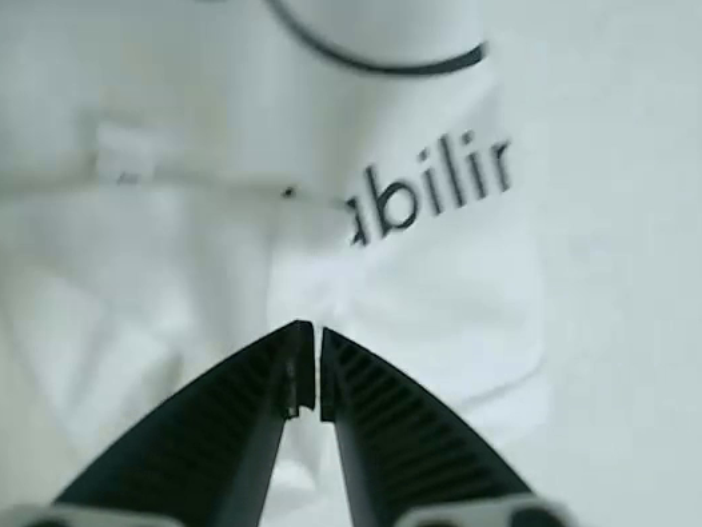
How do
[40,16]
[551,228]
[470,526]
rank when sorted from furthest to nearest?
[551,228] > [40,16] > [470,526]

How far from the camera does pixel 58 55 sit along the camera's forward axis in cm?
16.7

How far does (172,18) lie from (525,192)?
119 millimetres

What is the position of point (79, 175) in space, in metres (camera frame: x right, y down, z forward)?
(-0.081, -0.026, 0.178)

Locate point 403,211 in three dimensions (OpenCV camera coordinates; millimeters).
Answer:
(17, -16, 191)

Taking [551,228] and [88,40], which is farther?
[551,228]

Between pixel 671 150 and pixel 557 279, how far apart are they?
0.178ft

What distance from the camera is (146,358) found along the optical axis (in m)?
0.198

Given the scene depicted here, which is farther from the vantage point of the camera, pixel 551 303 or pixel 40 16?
pixel 551 303

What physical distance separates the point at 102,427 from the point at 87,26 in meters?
0.129

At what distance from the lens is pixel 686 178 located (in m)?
0.203

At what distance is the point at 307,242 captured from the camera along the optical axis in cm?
18.8

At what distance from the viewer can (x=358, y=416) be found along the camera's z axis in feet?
0.341

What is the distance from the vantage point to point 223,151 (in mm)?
181

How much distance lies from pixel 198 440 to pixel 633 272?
169mm

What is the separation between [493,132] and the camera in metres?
0.188

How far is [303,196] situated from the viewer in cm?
18.5

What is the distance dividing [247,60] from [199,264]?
6.4cm

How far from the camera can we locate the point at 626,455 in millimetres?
236

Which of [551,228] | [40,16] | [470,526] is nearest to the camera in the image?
[470,526]

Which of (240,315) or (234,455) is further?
(240,315)

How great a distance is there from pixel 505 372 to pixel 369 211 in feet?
0.256

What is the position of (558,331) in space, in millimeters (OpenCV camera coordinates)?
(72, 24, 215)
